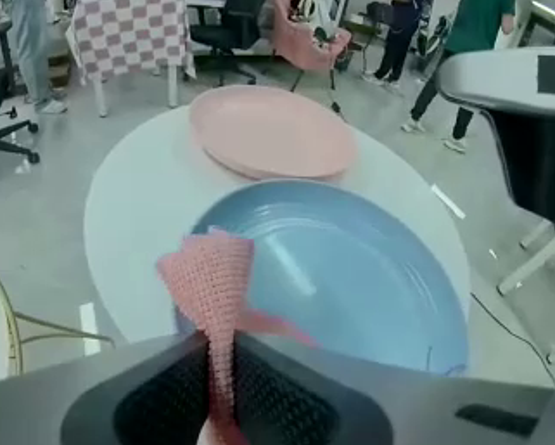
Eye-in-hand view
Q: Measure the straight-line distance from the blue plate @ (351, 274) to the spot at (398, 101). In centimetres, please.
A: Estimated: 327.1 cm.
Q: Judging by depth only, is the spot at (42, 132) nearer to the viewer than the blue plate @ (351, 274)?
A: nope
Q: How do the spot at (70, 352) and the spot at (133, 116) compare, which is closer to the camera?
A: The spot at (70, 352) is closest.
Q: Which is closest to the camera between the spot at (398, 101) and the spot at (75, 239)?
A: The spot at (75, 239) is closer to the camera.
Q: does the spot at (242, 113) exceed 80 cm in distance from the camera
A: nope
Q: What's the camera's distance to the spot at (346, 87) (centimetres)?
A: Looks like 268.9 cm.
